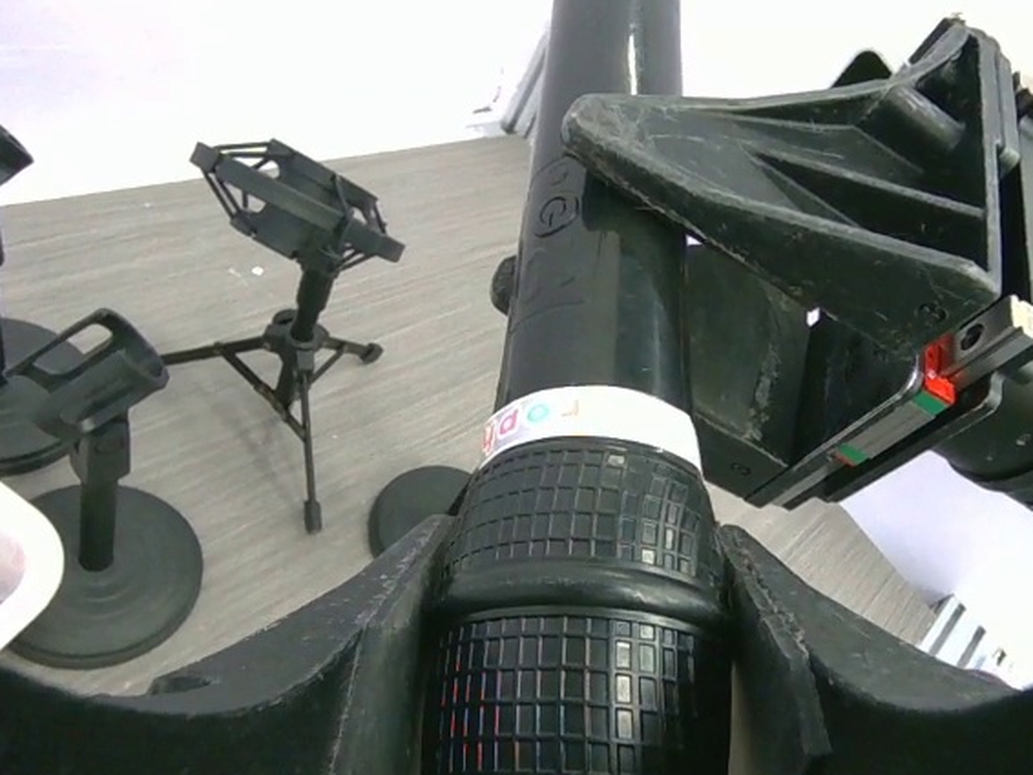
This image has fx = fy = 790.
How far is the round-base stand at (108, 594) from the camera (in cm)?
47.0
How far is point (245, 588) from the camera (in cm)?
49.5
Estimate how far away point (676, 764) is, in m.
0.096
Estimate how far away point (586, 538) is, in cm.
10.8
